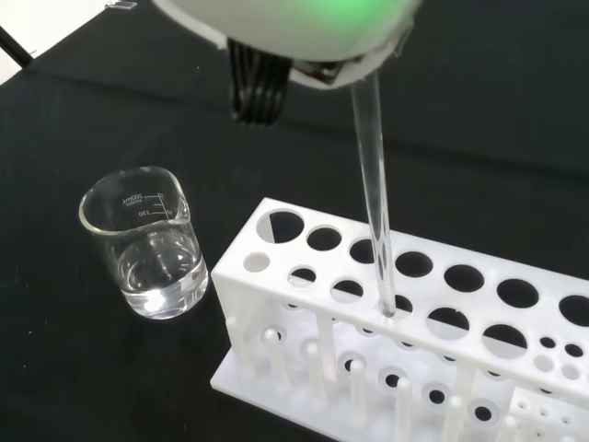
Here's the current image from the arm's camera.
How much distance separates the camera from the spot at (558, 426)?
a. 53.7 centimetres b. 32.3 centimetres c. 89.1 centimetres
b
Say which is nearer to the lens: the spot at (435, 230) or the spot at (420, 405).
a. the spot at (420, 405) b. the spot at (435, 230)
a
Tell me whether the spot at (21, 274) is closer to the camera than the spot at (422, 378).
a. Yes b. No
b
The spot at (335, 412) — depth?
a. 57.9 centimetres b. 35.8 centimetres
b
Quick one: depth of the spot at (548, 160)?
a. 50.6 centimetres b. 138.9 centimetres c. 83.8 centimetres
a
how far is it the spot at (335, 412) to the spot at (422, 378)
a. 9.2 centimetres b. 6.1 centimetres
b
